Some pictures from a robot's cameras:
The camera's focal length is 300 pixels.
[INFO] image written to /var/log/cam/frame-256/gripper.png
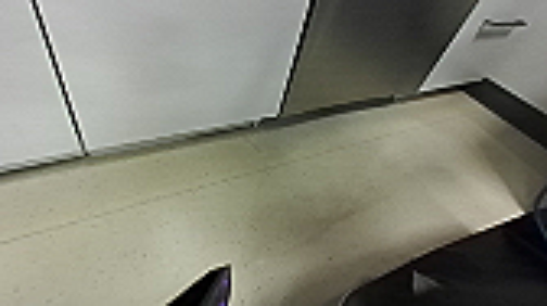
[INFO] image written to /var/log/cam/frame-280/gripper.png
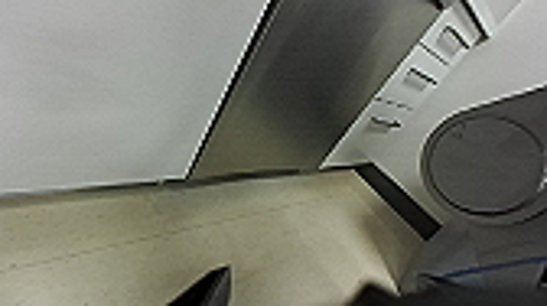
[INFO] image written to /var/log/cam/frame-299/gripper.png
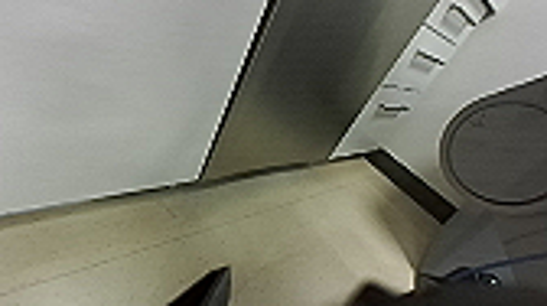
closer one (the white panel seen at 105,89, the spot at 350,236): the white panel seen at 105,89
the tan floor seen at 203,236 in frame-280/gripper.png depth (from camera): 33 inches
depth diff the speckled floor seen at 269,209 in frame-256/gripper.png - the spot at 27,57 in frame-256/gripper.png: 11 inches
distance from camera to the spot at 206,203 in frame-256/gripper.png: 29 inches
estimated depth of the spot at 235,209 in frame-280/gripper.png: 39 inches
